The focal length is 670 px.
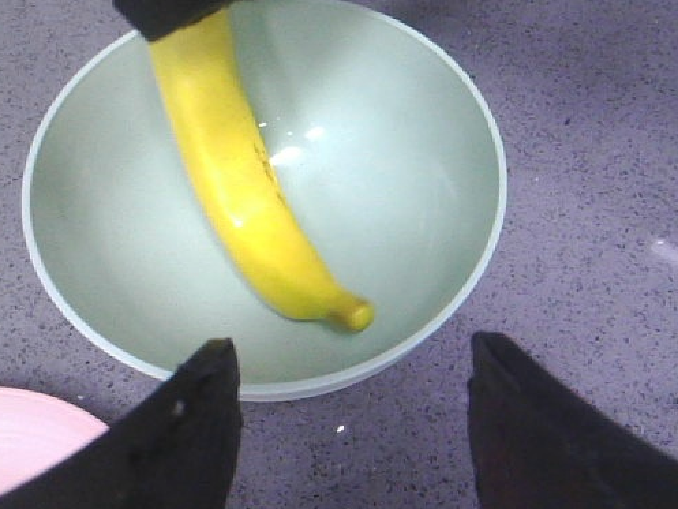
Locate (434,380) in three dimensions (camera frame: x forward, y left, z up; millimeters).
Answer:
(330, -47, -61)

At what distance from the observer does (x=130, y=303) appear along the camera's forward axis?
0.932ft

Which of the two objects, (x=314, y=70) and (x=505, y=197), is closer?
(x=505, y=197)

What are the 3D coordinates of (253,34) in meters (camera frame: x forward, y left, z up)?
(0.336, 0.043, 0.111)

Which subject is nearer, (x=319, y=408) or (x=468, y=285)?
(x=468, y=285)

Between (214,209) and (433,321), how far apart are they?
119 mm

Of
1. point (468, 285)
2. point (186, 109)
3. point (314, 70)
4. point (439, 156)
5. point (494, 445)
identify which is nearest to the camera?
point (494, 445)

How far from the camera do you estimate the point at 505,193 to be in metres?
0.270

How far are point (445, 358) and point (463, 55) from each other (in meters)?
0.207

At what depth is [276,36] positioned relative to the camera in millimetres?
342

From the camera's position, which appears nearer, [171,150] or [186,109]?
[186,109]

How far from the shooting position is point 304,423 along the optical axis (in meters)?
0.320

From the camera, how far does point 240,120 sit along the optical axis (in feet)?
1.007

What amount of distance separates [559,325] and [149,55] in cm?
24.1

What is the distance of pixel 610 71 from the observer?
427mm

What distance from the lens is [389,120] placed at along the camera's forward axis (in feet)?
1.134

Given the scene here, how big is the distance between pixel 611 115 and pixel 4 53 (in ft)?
1.239

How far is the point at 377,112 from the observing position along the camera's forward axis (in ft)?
1.148

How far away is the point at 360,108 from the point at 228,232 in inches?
4.15

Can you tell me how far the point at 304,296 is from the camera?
30.8 cm

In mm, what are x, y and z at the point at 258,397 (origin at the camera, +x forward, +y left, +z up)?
(236, 28, -49)

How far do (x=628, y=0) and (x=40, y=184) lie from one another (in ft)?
1.310

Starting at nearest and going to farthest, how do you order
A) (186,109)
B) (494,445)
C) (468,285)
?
(494,445)
(468,285)
(186,109)
